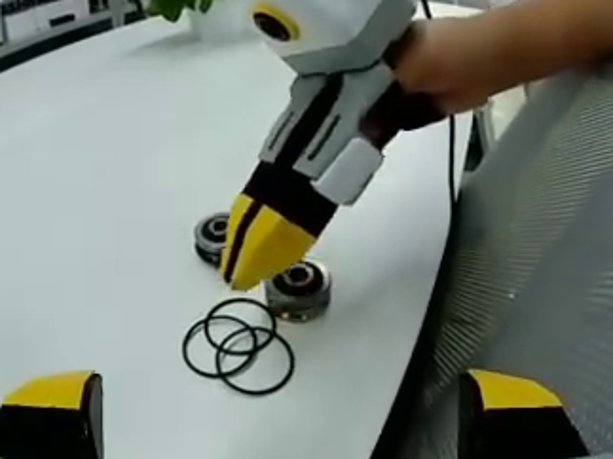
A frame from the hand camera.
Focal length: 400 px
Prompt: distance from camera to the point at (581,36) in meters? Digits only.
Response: 0.198

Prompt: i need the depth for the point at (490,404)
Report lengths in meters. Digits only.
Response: 0.087

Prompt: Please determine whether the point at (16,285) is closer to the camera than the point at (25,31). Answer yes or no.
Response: yes

